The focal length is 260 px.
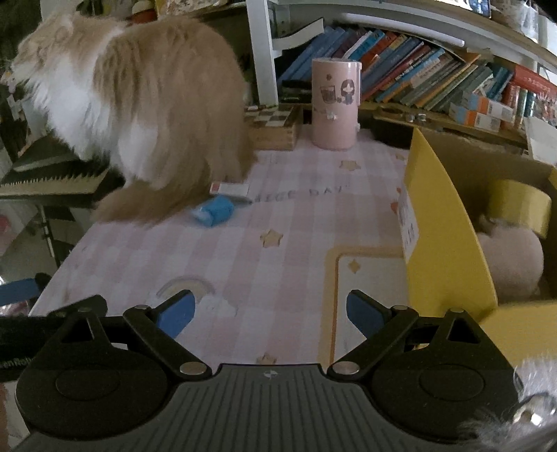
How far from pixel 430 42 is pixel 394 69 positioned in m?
0.126

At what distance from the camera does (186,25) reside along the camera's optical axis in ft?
0.894

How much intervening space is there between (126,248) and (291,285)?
0.219m

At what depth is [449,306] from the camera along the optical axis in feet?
0.429

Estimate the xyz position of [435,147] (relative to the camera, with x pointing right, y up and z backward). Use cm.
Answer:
(18.2, 9.2, -23.3)

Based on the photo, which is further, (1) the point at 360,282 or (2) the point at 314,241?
(2) the point at 314,241

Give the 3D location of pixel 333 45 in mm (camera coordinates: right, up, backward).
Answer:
(151, 436, -483)

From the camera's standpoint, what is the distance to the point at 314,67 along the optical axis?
1.208 feet

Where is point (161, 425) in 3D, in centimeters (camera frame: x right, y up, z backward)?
(-2.0, -3.6, -3.5)

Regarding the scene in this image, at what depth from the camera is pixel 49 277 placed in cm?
99.6

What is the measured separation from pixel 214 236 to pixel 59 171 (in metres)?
0.587

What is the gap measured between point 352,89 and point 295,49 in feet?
0.878

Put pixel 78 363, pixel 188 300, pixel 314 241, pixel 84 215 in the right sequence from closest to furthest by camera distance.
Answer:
1. pixel 78 363
2. pixel 188 300
3. pixel 314 241
4. pixel 84 215

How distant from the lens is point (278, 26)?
23.94 inches

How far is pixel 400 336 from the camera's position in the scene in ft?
0.227

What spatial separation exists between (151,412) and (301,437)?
1.13 inches

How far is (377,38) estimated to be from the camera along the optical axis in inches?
17.33

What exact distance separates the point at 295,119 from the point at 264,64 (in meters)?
0.159

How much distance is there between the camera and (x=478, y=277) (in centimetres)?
10.2

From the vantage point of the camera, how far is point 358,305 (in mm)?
116

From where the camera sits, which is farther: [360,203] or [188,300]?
[360,203]

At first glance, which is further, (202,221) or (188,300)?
(202,221)

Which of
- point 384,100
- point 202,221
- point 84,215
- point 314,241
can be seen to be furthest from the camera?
point 84,215
